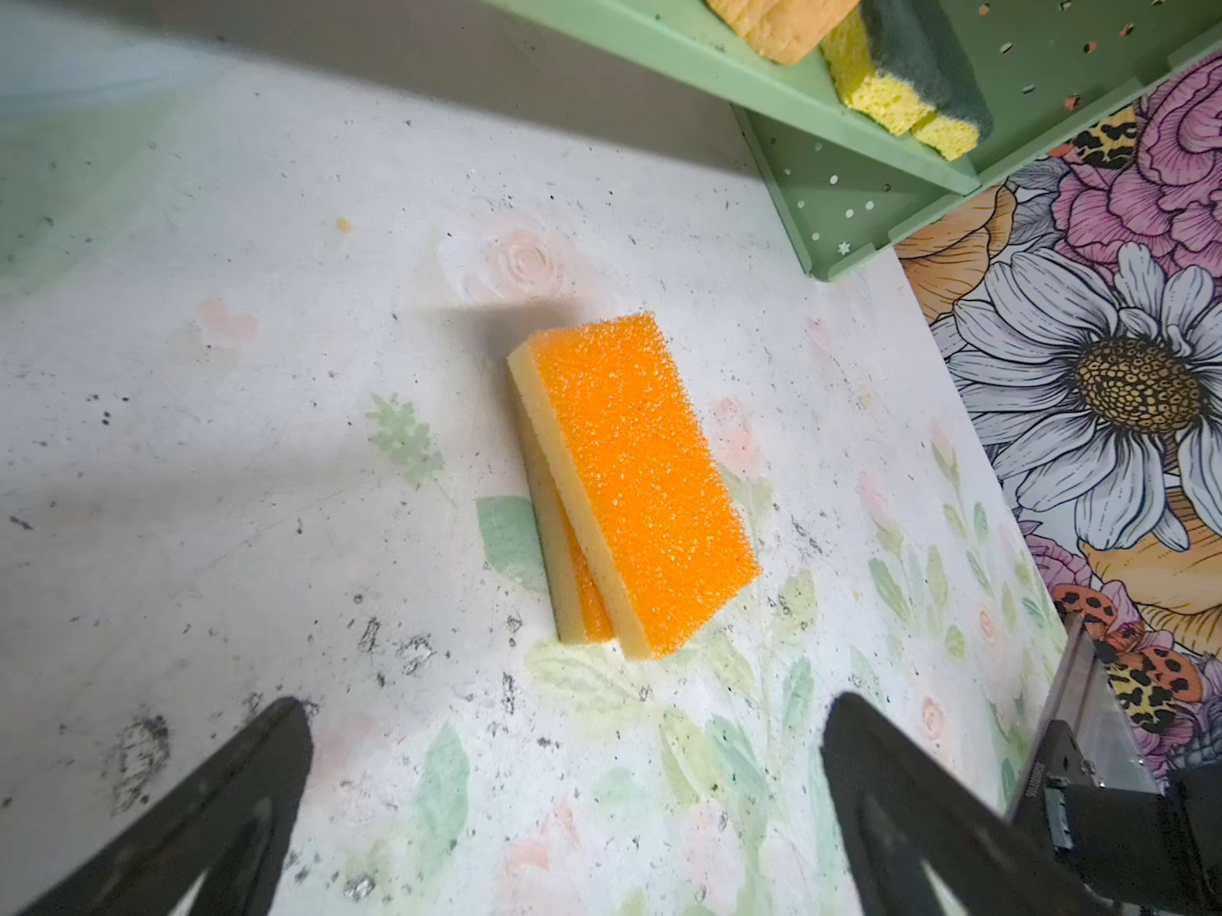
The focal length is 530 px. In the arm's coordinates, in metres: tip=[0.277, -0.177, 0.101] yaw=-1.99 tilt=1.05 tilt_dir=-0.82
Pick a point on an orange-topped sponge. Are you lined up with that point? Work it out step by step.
Orange-topped sponge: pixel (623, 443)
Where the gripper would land if lowered straight down: (395, 724)
Gap right in the picture ≈ 0.059 m
Gap up in the picture ≈ 0.086 m
Picture right, in the arm's axes = (cos(yaw), sin(yaw)) = (cos(-1.99), sin(-1.99)) = (-0.407, -0.913)
Picture up, in the arm's axes = (-sin(yaw), cos(yaw)) = (0.913, -0.407)
Move = gap right × picture right + gap up × picture up = 0.059 × (-0.407, -0.913) + 0.086 × (0.913, -0.407) = (0.055, -0.089) m
New position = tip + move = (0.277, -0.177) + (0.055, -0.089) = (0.332, -0.266) m
Length of the move = √(0.055² + (-0.089)²) = 0.105 m
Lined up (within 0.02 m)? 0.105 ≥ 0.02, so no
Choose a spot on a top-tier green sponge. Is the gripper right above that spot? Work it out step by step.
Top-tier green sponge: pixel (900, 67)
Where the gripper would land if lowered straight down: (395, 724)
Gap right in the picture ≈ 0.114 m
Gap up in the picture ≈ 0.208 m
Picture right, in the arm's axes = (cos(yaw), sin(yaw)) = (cos(-1.99), sin(-1.99)) = (-0.407, -0.913)
Picture up, in the arm's axes = (-sin(yaw), cos(yaw)) = (0.913, -0.407)
Move = gap right × picture right + gap up × picture up = 0.114 × (-0.407, -0.913) + 0.208 × (0.913, -0.407) = (0.144, -0.189) m
New position = tip + move = (0.277, -0.177) + (0.144, -0.189) = (0.421, -0.366) m
Length of the move = √(0.144² + (-0.189)²) = 0.238 m
Lined up (within 0.02 m)? 0.238 ≥ 0.02, so no
